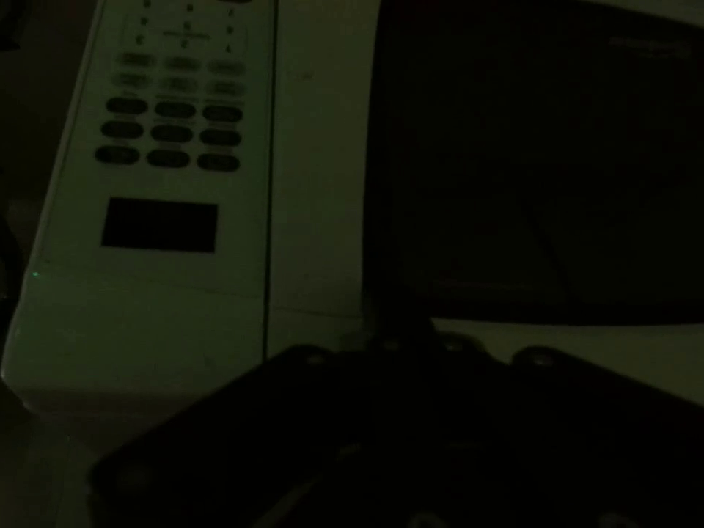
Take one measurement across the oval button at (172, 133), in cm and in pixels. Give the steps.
Physical span: about 1.5 cm
Edge pixels: (152, 133), (192, 133)
Span in pixels = 192 - 152 = 40 px
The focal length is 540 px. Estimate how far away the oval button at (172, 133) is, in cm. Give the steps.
Distance from the camera = focal length * physical span / span in pixels = 540 * 1.5 / 40 = 20.2 cm
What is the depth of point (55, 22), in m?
0.36
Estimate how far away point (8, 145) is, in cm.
47.1
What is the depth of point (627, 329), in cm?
19.0
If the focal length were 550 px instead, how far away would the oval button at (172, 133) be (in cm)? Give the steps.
Distance from the camera = focal length * physical span / span in pixels = 550 * 1.5 / 40 = 20.6 cm
